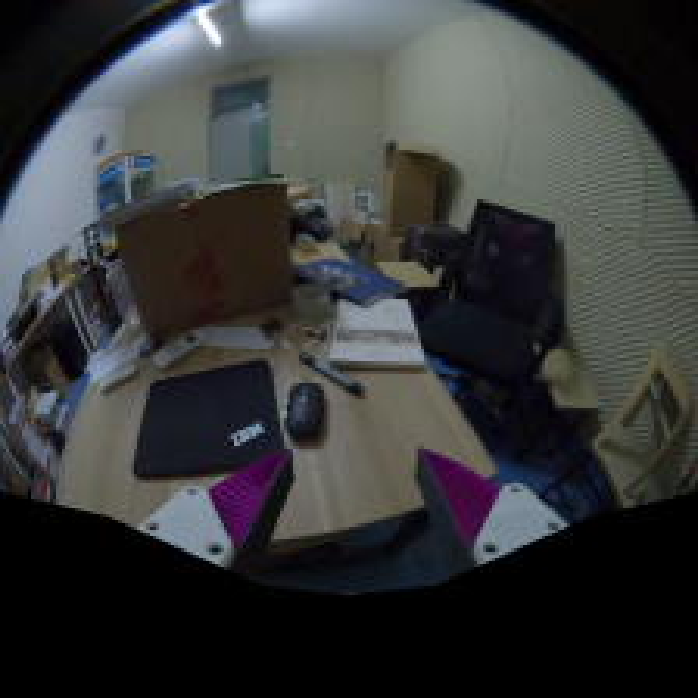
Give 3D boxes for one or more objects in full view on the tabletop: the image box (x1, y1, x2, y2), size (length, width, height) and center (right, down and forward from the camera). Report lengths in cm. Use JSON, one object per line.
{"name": "black computer mouse", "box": [284, 383, 324, 439], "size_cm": [7.8, 5.3, 3.5], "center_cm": [-6.3, 9.3, 38.2]}
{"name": "black pen", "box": [299, 352, 361, 396], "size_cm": [13.7, 1.7, 1.5], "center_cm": [-3.3, 4.2, 46.3]}

